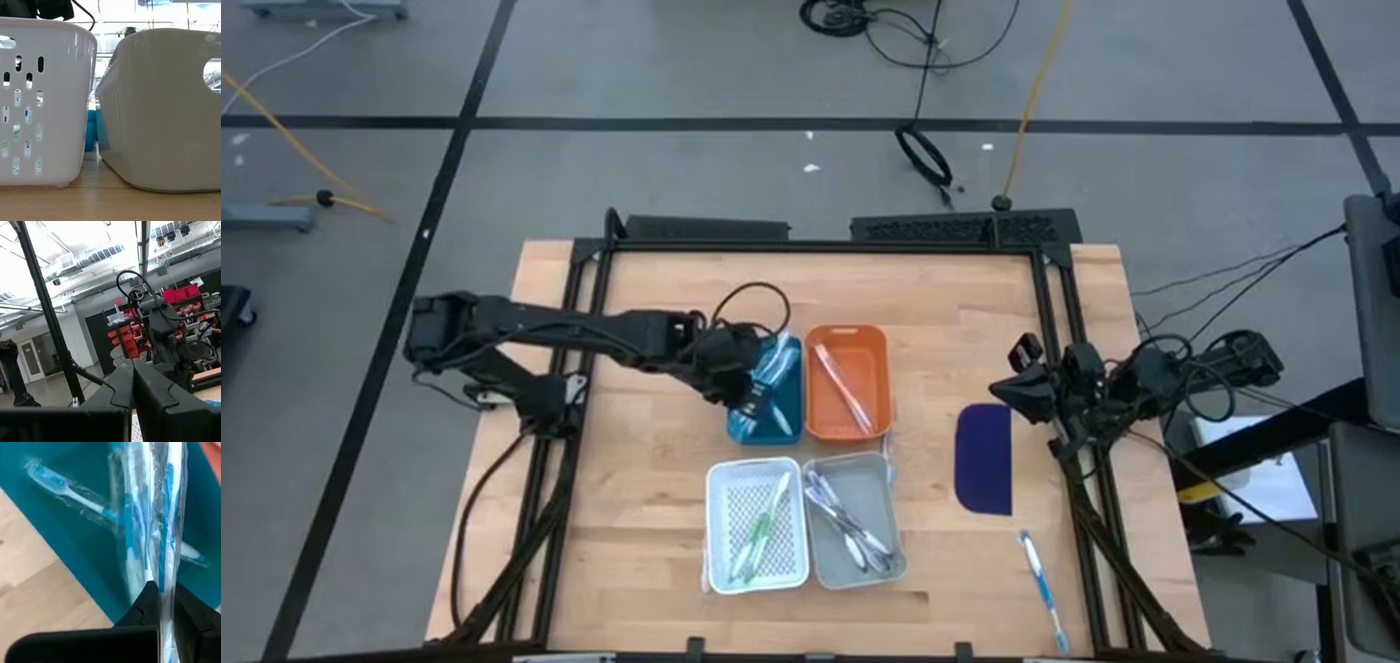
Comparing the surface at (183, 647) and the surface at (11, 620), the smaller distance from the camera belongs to the surface at (183, 647).
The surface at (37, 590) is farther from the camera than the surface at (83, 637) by 154 mm.
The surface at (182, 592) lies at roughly 86 mm from the camera.
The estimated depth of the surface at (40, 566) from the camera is 190 mm.
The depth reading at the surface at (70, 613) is 197 mm.
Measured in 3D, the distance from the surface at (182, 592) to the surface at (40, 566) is 140 mm.
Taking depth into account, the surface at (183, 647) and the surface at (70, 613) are 142 mm apart.
